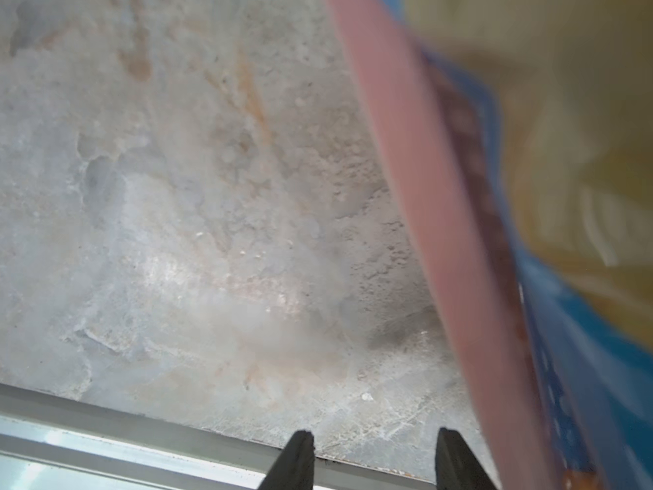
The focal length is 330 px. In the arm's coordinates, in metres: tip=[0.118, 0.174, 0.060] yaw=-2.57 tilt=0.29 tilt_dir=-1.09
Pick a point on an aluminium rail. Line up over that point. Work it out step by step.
Aluminium rail: pixel (69, 454)
Going straight down, the gripper lands at: (374, 354)
Error right in the picture ≈ -0.138 m
Error up in the picture ≈ -0.043 m
Picture right, in the arm's axes = (cos(yaw), sin(yaw)) = (cos(-2.57), sin(-2.57)) = (-0.841, -0.541)
Picture up, in the arm's axes = (-sin(yaw), cos(yaw)) = (0.541, -0.841)
Move = error right × picture right + error up × picture up = -0.138 × (-0.841, -0.541) + (-0.043) × (0.541, -0.841) = (0.093, 0.111) m
Target = tip + move = (0.118, 0.174) + (0.093, 0.111) = (0.211, 0.285) m
Distance to move = √(0.093² + 0.111²) = 0.145 m
Lined up before the move (within 0.02 m)? 0.145 ≥ 0.02, so no
